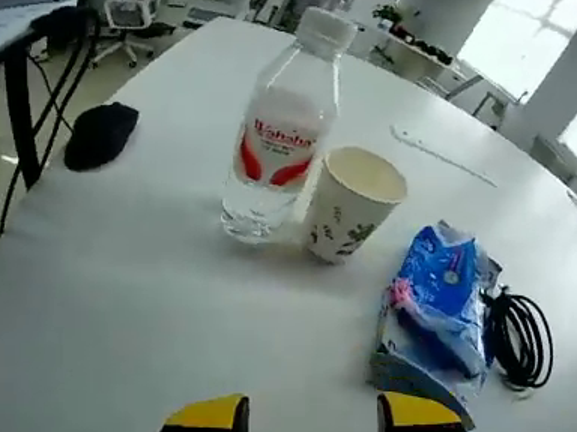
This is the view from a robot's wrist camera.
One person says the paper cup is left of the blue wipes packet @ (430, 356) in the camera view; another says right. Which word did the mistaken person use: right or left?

Right

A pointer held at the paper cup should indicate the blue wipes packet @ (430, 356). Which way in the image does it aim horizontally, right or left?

Right

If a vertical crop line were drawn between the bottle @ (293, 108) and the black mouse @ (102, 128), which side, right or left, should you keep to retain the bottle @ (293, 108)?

Right

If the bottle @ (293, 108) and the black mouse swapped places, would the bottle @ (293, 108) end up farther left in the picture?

Yes

